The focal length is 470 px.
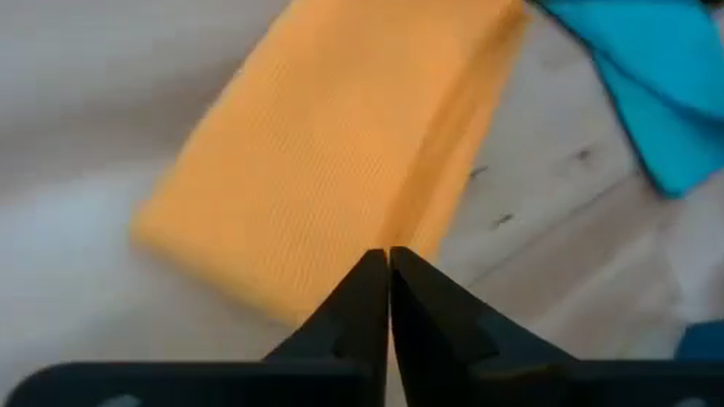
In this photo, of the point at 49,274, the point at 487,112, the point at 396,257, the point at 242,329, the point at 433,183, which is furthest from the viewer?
the point at 487,112

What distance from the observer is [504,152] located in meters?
0.239

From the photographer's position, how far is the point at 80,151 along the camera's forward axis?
14.8cm

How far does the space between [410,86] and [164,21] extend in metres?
0.103

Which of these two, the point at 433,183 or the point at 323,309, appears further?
the point at 433,183

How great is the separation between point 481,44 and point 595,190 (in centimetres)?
10.6

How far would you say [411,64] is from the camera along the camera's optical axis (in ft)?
0.679

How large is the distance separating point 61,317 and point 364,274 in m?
0.105

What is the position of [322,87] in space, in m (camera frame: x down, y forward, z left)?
(-0.046, 0.183, 0.016)

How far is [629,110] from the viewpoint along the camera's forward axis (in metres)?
0.289

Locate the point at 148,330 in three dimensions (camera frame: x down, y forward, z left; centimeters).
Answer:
(4.1, 14.8, 6.9)

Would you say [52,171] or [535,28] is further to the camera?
[535,28]

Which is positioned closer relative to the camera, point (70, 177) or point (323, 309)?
point (323, 309)

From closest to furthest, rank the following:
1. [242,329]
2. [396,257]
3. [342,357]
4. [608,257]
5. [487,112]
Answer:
1. [342,357]
2. [396,257]
3. [242,329]
4. [487,112]
5. [608,257]

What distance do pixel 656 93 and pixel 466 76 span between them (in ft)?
0.520

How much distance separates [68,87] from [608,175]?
0.270m

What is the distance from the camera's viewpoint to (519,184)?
0.784 feet

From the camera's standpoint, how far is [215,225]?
15.7cm

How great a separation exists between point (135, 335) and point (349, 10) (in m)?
0.148

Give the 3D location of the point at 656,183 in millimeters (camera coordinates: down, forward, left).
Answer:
(-13, 292, -179)

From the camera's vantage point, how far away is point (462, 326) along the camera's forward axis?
0.224ft

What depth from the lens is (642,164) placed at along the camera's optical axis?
0.957ft

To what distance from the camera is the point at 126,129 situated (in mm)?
156
